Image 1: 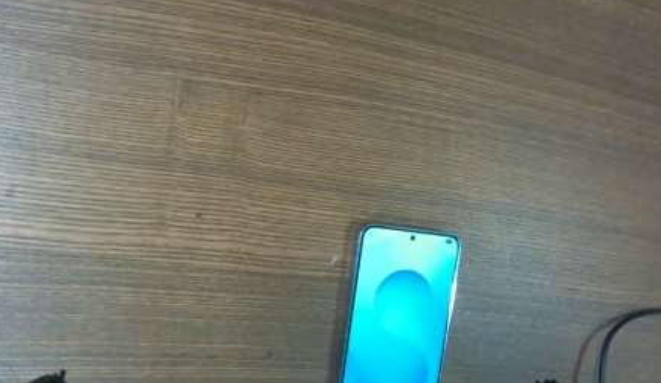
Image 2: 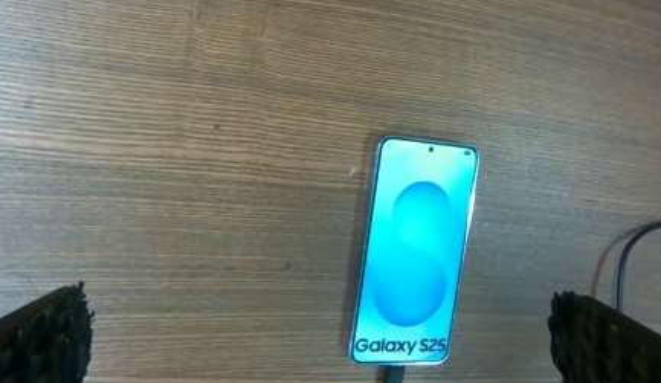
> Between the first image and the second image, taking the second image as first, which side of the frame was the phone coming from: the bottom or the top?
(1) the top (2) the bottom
(1)
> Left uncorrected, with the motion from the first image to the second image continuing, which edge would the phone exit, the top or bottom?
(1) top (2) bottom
(1)
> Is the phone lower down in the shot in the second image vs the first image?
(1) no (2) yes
(1)
